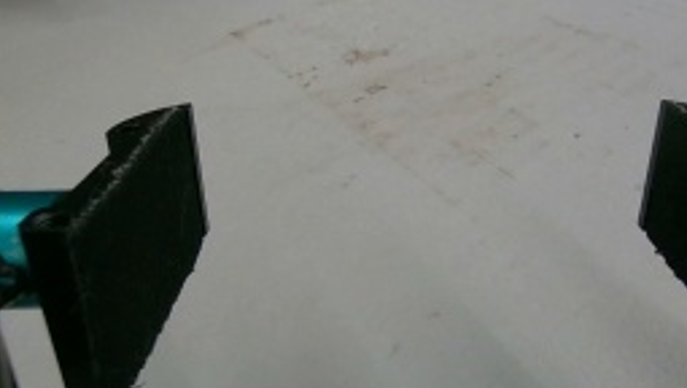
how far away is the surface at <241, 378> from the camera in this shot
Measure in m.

0.145

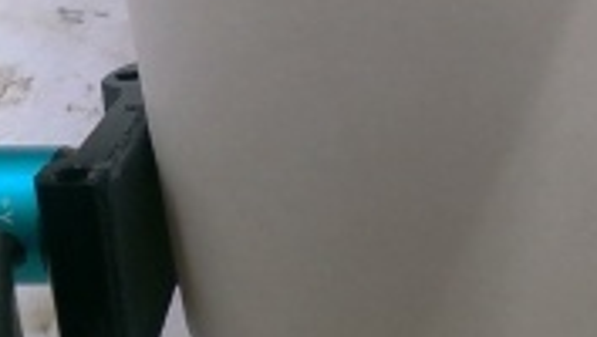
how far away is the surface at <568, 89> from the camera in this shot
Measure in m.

0.061

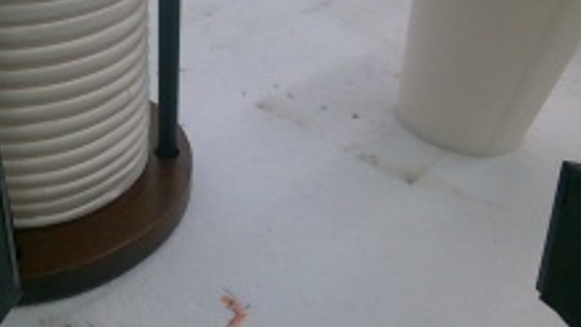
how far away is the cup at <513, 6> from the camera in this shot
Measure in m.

0.197

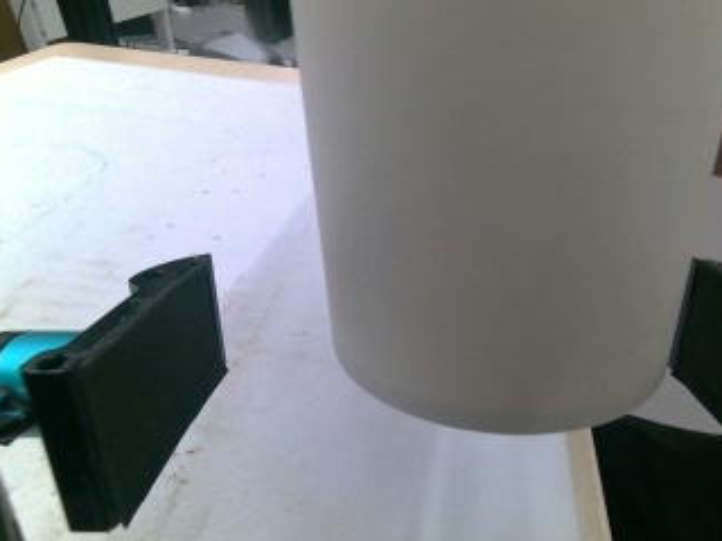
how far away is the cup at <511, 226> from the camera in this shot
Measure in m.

0.064

